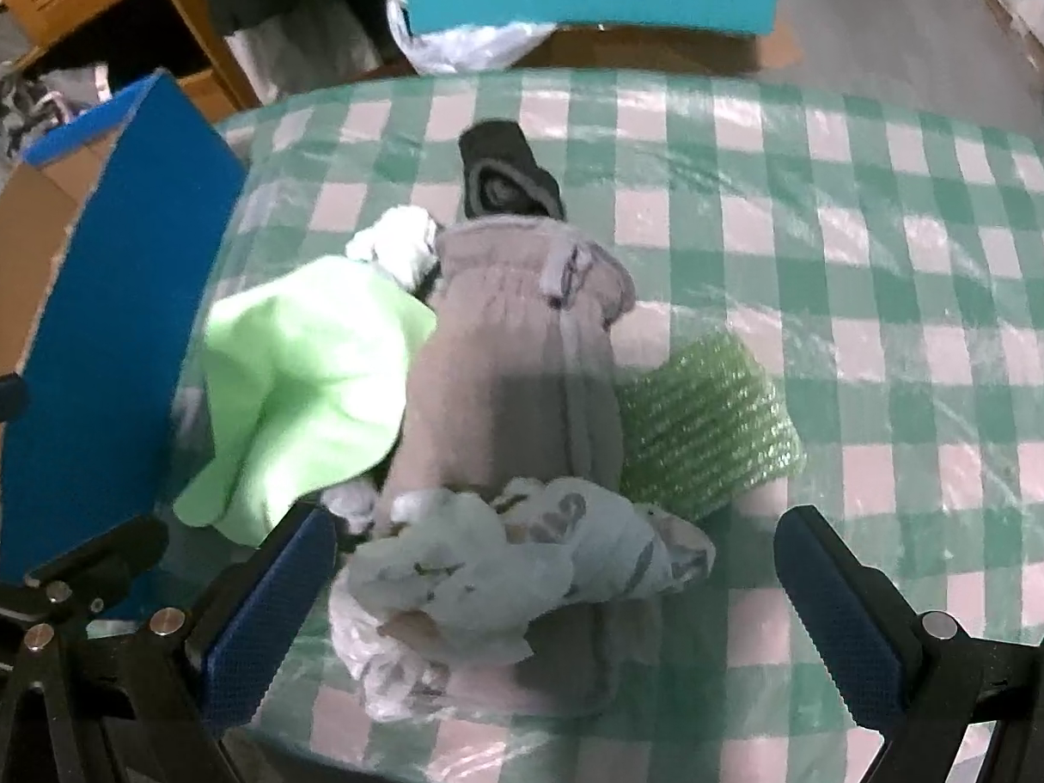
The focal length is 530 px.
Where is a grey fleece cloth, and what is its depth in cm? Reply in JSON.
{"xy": [512, 382], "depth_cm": 21.0}
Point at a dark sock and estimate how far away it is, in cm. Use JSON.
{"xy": [502, 176], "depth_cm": 25.0}
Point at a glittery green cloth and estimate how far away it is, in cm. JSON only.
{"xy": [707, 424], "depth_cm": 23.0}
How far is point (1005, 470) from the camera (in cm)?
20.8
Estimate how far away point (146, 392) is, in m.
0.234
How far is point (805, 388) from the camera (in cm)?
24.6
